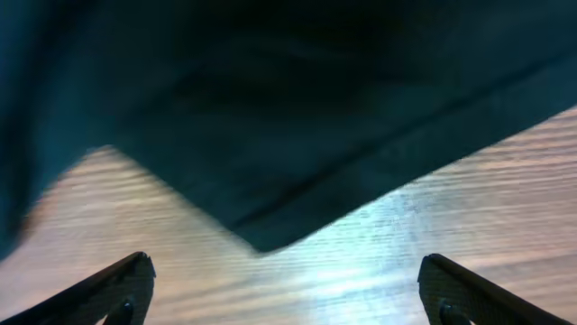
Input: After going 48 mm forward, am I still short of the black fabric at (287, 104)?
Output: no
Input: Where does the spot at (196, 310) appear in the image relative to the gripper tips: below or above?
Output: below
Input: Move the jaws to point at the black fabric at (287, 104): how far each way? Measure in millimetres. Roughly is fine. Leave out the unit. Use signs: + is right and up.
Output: (+0, +45)
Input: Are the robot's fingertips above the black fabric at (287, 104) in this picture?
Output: no
